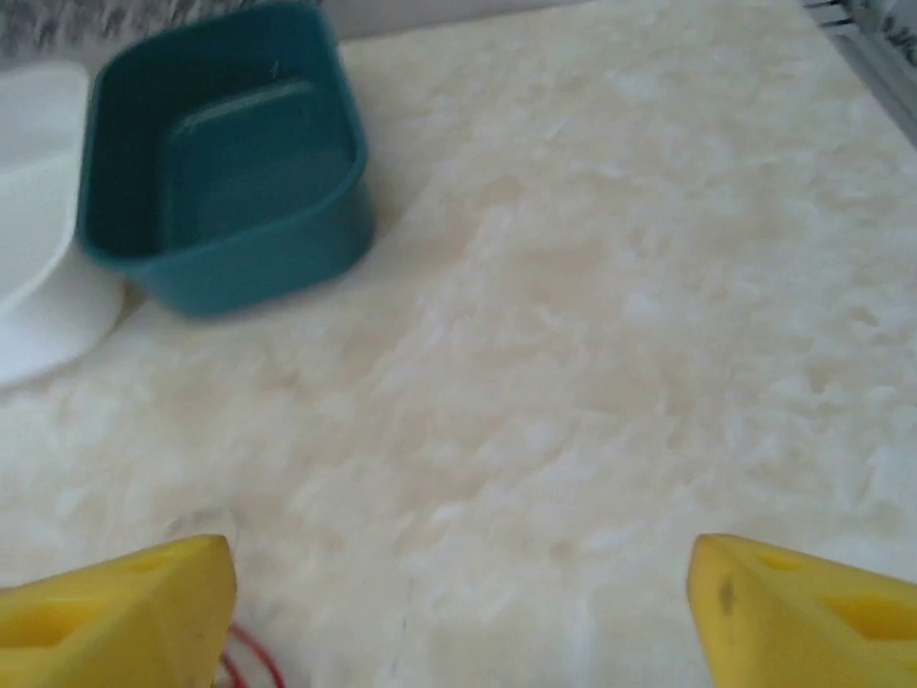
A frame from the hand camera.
The axial distance from the jaws to the teal bin @ [224, 197] is 0.331 meters.
The left-right offset of the teal bin @ [224, 197] with respect to the end effector is 0.163 meters left.
